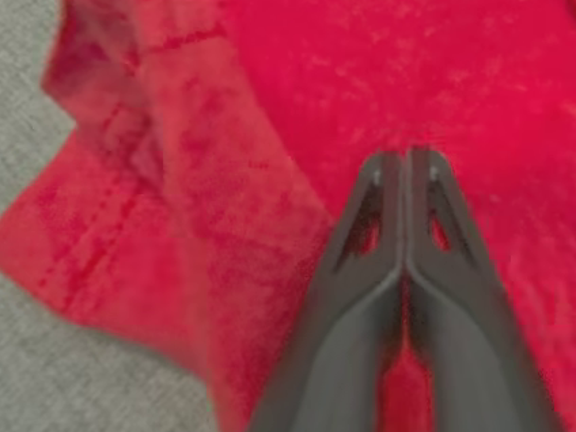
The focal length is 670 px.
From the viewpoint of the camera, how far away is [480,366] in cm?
6.9

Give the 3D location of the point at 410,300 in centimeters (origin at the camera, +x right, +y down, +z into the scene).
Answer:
(1.5, 1.0, 8.1)

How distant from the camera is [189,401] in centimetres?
11.5

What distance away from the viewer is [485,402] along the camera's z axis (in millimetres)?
66

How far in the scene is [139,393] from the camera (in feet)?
0.385

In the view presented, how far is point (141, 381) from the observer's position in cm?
11.8

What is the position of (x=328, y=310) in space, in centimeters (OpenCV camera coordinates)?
(0.5, 1.0, 7.7)

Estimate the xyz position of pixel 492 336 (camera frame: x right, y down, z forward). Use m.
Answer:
(0.022, 0.013, 0.071)

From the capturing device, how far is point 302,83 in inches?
4.22

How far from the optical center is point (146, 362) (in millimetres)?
119

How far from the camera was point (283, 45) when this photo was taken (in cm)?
10.7

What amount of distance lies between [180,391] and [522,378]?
0.064 metres

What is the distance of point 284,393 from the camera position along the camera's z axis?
7.0 cm
